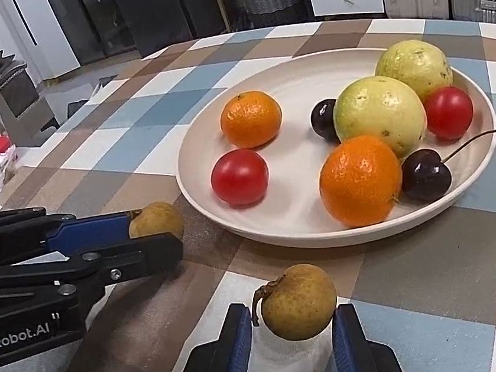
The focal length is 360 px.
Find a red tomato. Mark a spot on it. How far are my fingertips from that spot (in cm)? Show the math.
Where the fingertips would meet: pixel (293, 327), depth ≈ 12.9 cm
Red tomato: pixel (238, 177), depth ≈ 20.8 cm
Forward = object depth - fingertip depth = 20.8 - 12.9 = 7.9 cm
Right of the fingertips ≈ -3.1 cm
Down from the fingertips ≈ -6.6 cm
Straight-line distance = √(forward² + right² + down²) = √(7.9² + (-3.1)² + (-6.6)²) = 10.8 cm
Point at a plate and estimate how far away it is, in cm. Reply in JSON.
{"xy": [291, 216], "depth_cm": 21.3}
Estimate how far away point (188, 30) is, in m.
2.027
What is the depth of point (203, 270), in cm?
20.6
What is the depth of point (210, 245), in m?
0.218
